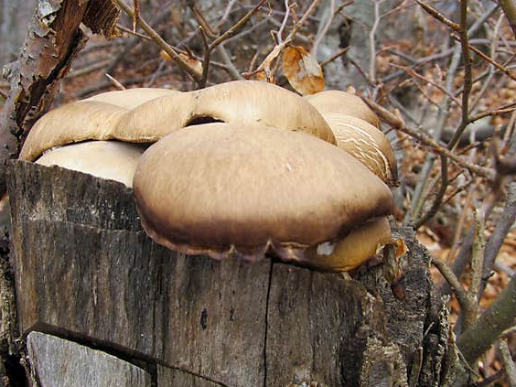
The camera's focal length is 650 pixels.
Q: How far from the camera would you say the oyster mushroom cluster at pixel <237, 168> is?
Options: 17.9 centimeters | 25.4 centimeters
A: 25.4 centimeters
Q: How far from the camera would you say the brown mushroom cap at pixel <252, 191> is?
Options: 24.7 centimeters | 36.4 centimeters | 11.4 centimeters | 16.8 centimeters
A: 24.7 centimeters
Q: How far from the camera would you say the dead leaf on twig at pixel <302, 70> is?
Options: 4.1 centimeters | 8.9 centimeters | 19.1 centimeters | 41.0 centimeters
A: 41.0 centimeters
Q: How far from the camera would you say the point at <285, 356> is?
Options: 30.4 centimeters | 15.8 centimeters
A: 30.4 centimeters
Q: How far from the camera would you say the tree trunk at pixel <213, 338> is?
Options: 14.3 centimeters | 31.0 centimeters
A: 31.0 centimeters
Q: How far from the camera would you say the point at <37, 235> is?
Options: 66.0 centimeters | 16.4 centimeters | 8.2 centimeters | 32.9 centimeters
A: 32.9 centimeters
